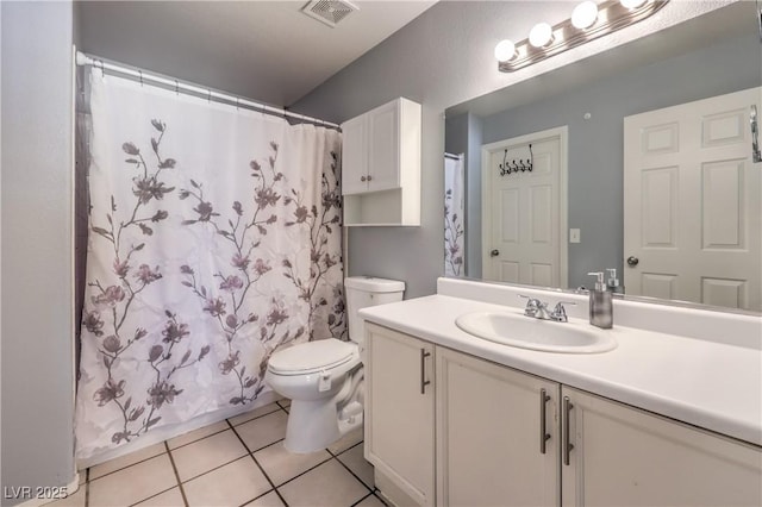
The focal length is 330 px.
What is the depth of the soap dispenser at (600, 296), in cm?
107.8
